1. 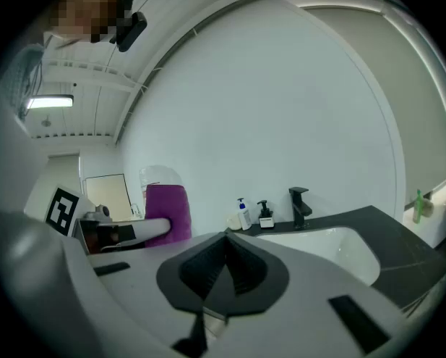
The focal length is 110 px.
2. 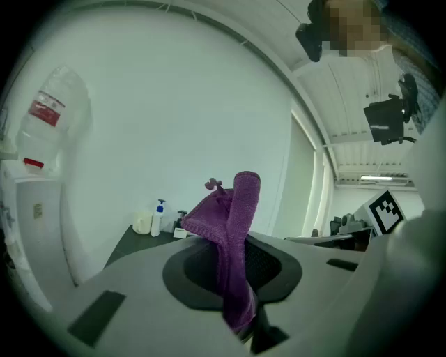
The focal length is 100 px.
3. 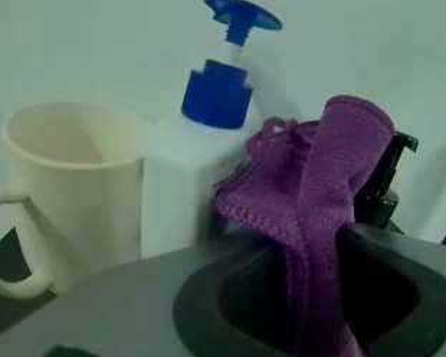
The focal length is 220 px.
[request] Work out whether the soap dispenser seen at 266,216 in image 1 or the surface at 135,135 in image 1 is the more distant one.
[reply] Probably the surface at 135,135 in image 1.
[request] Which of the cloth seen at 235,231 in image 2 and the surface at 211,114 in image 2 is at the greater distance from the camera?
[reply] the surface at 211,114 in image 2
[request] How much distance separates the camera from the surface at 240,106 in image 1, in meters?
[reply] Estimated at 0.571 meters.
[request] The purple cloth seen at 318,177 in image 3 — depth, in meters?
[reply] The camera is 0.086 meters from the purple cloth seen at 318,177 in image 3.
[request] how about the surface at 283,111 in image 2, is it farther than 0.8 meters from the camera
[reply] yes
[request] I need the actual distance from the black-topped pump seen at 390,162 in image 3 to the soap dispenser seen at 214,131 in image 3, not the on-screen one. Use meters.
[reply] Estimated: 0.115 meters.
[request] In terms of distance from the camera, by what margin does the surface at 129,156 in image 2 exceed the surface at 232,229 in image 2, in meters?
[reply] Depth difference is 0.320 meters.
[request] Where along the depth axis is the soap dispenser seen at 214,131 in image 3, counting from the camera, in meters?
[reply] 0.090 meters.
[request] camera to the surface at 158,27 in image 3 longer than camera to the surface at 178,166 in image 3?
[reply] yes
